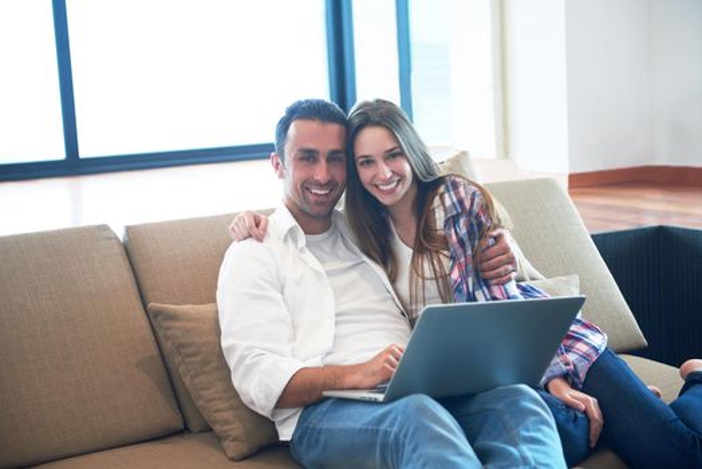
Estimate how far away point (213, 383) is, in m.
1.917
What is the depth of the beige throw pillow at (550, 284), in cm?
232.6
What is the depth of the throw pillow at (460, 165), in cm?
246.7
